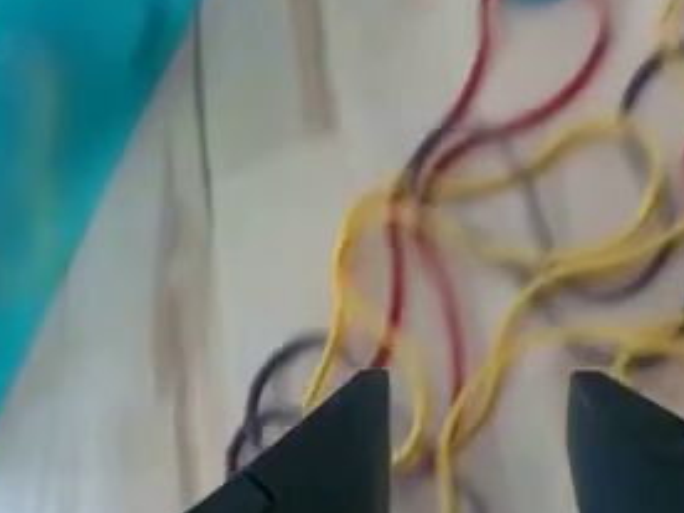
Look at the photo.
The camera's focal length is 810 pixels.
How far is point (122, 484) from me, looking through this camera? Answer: 0.222 m
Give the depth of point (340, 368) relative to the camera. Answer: 0.203 m
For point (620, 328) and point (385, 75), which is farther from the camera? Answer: point (385, 75)
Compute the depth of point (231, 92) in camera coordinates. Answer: 0.252 m
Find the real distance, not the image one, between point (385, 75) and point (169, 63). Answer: 0.080 m
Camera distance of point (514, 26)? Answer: 0.215 m
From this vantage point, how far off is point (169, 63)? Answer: 0.268 m
